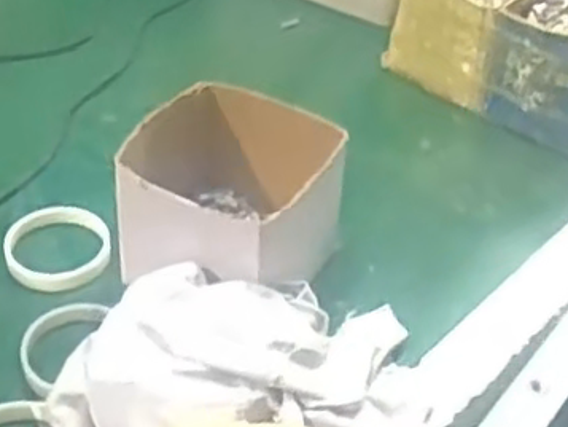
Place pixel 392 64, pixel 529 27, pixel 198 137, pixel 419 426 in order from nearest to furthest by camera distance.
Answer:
pixel 419 426
pixel 198 137
pixel 529 27
pixel 392 64

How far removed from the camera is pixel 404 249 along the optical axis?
2.751 feet

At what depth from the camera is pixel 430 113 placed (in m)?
0.99

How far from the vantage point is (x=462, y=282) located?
2.704 ft

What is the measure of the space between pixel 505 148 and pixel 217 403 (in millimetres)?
455

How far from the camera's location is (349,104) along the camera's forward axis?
980mm

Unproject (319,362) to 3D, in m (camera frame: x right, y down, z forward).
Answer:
(0.024, 0.101, 0.685)

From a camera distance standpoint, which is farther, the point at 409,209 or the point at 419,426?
the point at 409,209

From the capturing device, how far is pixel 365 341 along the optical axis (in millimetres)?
724

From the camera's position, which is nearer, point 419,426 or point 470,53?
point 419,426

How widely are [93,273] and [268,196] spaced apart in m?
0.16

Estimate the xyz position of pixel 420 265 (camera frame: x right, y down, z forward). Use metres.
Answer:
(0.111, 0.042, 0.829)

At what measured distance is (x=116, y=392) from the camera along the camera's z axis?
2.056ft

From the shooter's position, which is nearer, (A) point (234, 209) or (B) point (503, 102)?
(A) point (234, 209)

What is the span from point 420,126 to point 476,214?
0.12 m

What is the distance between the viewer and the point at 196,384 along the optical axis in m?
0.63

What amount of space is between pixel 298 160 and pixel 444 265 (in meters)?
0.15

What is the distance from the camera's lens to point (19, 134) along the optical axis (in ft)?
3.09

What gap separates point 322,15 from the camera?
110.6 centimetres

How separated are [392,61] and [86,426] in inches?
21.08

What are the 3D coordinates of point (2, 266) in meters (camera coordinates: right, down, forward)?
(-0.225, 0.043, 0.791)

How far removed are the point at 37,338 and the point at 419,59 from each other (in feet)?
1.57

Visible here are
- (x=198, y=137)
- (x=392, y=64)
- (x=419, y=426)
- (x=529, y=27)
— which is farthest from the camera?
(x=392, y=64)
